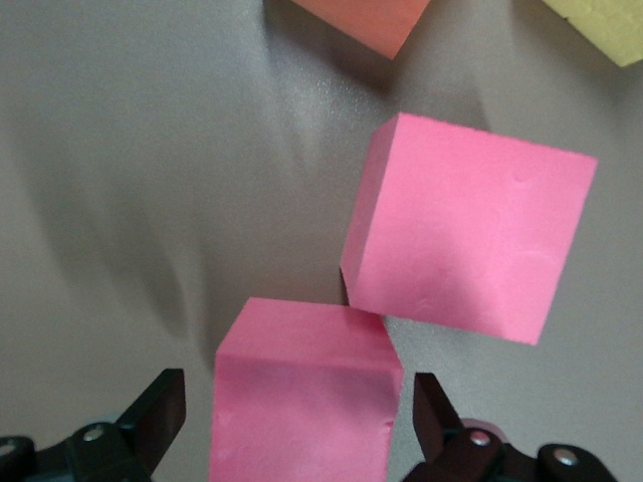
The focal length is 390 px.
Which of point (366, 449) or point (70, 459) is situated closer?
point (70, 459)

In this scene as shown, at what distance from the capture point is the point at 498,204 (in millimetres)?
114

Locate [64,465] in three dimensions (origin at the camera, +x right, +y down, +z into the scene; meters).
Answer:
(-0.066, 0.056, 0.099)

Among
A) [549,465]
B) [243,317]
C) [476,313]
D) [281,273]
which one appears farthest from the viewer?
[281,273]

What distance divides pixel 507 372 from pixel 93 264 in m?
0.200

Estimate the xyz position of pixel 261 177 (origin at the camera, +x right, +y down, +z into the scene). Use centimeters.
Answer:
(-2.7, -3.0, 17.0)

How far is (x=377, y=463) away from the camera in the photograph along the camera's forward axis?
128 mm

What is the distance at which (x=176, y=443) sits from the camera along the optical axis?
191 millimetres

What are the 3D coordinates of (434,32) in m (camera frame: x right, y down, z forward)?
(0.046, -0.089, 0.161)

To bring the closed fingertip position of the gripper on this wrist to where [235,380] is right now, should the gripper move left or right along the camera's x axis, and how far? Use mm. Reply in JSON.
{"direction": "left", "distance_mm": 18}

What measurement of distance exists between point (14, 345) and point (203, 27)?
0.550 feet

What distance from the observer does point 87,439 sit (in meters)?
0.101

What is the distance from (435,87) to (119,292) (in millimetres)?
167

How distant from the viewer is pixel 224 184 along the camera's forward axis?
170 mm

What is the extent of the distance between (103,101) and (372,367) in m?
0.152

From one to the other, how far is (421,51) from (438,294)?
106mm

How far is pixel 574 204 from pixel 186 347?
166 mm

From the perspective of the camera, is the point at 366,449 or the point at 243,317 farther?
the point at 243,317

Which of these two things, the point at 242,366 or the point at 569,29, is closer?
the point at 242,366

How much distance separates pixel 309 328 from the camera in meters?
0.148

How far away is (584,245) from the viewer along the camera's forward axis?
0.584 feet

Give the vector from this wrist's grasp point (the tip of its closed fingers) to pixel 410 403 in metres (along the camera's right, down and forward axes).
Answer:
(0.052, 0.015, 0.025)

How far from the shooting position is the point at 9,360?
181mm

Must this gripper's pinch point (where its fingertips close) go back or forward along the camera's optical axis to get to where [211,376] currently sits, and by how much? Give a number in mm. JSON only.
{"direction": "forward", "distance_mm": 21}

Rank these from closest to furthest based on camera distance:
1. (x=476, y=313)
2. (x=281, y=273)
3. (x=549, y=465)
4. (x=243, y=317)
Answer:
(x=549, y=465) < (x=476, y=313) < (x=243, y=317) < (x=281, y=273)

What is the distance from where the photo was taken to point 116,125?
165 mm

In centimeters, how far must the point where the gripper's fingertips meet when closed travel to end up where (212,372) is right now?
4.7
